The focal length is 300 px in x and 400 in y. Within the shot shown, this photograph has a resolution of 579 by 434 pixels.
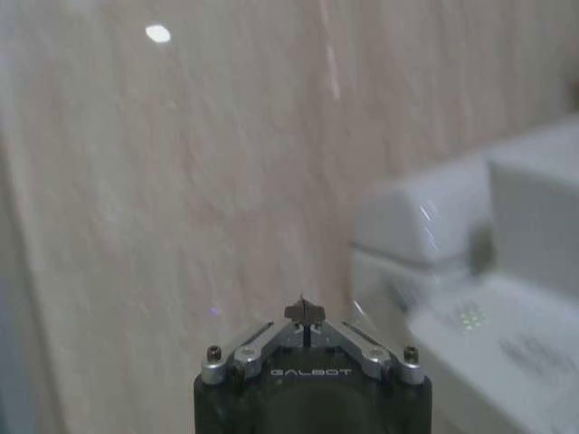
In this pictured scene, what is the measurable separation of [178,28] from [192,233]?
18.2cm

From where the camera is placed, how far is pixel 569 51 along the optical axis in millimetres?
500

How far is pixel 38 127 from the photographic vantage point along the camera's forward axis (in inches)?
10.29

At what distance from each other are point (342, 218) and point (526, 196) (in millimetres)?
212

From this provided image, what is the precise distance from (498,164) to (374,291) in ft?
0.591

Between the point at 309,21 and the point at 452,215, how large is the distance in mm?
242

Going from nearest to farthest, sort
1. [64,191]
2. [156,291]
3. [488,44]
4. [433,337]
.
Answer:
[433,337], [64,191], [156,291], [488,44]

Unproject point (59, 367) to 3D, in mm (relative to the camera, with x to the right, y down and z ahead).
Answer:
(-208, 94, 261)

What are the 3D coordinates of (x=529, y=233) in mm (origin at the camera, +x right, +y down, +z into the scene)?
(181, 4, 216)

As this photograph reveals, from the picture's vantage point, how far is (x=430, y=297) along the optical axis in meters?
0.287

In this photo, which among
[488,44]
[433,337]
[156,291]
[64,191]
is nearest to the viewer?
[433,337]

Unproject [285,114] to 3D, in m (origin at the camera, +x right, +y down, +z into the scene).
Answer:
(-0.007, -0.110, 0.377)

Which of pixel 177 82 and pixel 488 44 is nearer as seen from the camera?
pixel 177 82

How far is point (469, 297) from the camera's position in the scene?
0.789ft

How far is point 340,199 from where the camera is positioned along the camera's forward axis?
1.258 feet

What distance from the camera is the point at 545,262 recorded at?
0.689 feet

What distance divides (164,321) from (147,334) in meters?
0.025

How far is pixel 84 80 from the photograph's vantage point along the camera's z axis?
0.276 metres

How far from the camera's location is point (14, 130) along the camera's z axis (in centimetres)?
25.5

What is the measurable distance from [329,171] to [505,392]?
25.8 cm

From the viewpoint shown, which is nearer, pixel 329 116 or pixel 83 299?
pixel 83 299

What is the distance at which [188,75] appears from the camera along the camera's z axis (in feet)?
1.011

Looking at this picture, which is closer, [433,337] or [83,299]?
[433,337]
